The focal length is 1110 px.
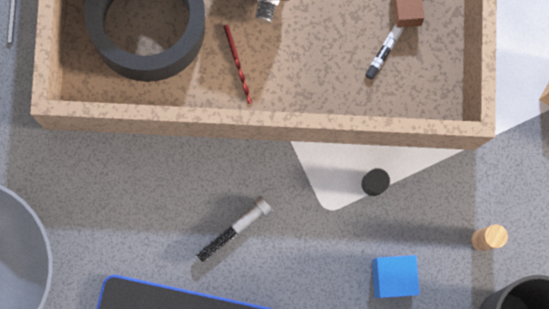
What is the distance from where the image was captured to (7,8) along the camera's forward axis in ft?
3.230

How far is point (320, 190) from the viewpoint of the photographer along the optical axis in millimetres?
976

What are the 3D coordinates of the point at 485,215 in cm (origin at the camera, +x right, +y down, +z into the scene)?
(18.8, 5.4, 98.1)

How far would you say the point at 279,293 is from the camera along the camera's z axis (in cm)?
96.2

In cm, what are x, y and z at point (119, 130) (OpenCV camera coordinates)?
(-13.4, -2.0, 96.2)

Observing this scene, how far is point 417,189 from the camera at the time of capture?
3.219ft

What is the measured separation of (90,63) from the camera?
0.978 m

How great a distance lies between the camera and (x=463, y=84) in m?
0.990

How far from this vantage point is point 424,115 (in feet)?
3.240

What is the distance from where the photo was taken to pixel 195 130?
0.945 m

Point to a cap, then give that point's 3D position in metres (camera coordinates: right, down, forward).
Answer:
(375,181), at (0.087, 0.024, 0.952)
